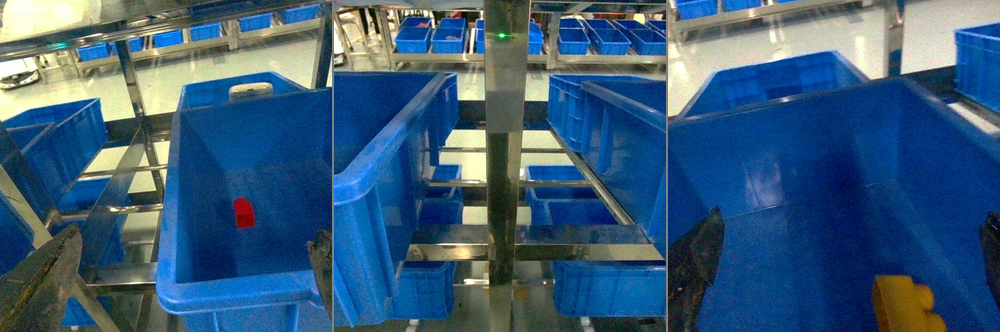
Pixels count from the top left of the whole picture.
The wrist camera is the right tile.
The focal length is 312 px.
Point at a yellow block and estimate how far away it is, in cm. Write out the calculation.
Location: (905, 309)
Endpoints: (874, 305), (933, 305)
Size in the image = 933 − 874 = 59 px
Real size ≈ 5.5 cm
Distance = focal length × real size ÷ size in the image = 312 × 5.5 ÷ 59 = 29.1 cm
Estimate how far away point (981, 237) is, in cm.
10.6
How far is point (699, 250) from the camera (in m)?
0.081
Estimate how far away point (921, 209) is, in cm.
42.3
